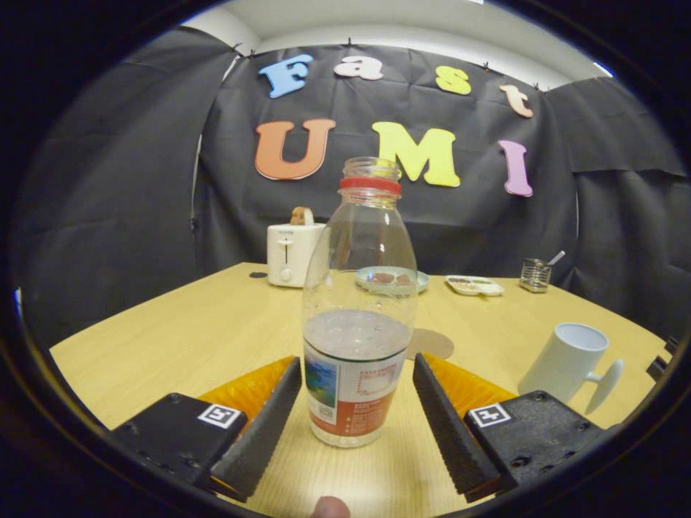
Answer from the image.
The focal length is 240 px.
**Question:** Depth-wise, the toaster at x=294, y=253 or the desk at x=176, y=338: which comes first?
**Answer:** The desk, I think.

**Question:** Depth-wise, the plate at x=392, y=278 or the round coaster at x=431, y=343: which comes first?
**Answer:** The plate, I think.

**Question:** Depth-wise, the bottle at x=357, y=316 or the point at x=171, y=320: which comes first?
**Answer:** The bottle at x=357, y=316, I think.

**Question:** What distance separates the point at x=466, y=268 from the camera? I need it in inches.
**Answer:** Looks like 32.4 in.

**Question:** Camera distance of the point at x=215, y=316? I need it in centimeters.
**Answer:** Close to 35.0 cm.

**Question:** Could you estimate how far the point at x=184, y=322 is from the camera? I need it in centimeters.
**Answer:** Depth: 31.2 cm.

